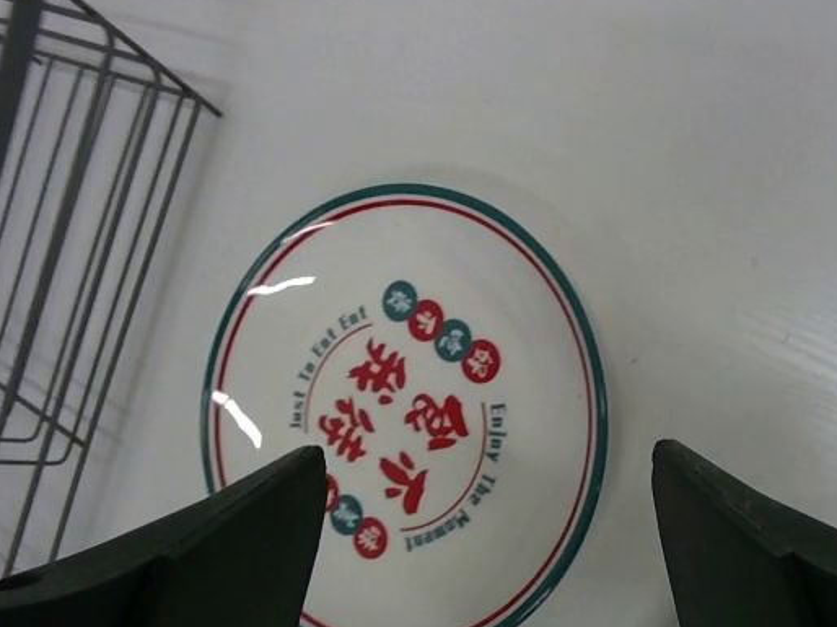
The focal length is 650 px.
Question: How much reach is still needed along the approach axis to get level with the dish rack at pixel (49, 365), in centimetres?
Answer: 17.3 cm

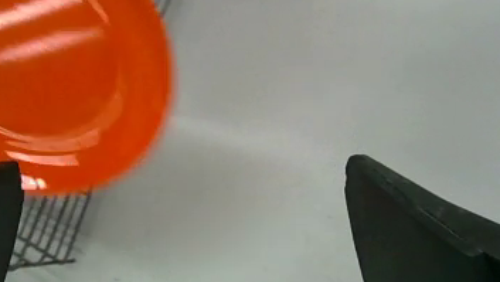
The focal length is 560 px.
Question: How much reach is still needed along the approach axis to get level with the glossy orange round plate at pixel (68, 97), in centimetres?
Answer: 9.3 cm

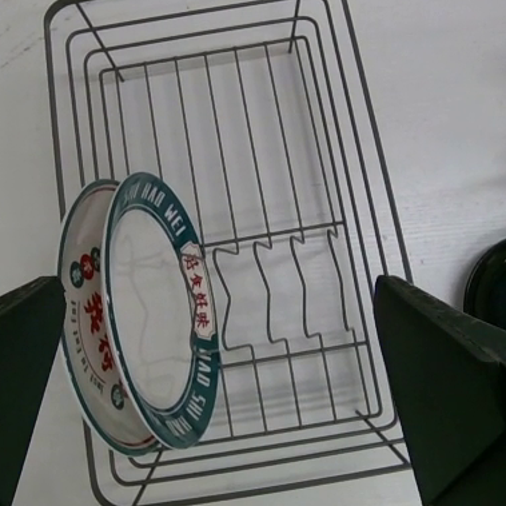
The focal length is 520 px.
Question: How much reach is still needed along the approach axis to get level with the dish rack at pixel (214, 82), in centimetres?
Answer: 36.8 cm

